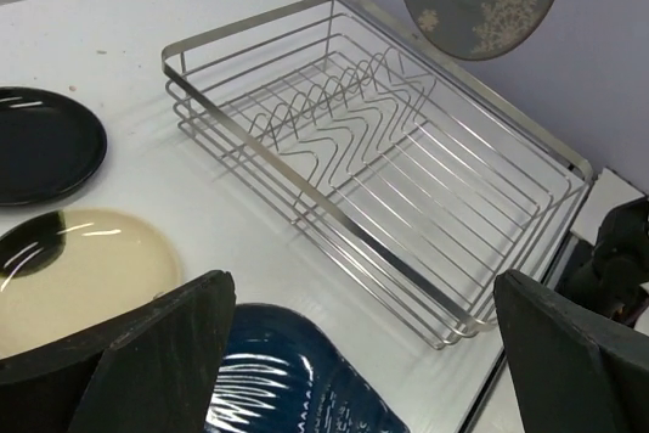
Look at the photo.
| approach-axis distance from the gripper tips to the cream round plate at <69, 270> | 14.2 centimeters. |
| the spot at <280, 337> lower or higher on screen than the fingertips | Lower. |
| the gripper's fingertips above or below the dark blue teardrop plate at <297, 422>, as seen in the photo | Above. |
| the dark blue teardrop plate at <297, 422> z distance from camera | 37.4 centimeters. |
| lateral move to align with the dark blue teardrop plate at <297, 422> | 6.2 centimeters left. |
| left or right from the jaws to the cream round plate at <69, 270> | Left. |
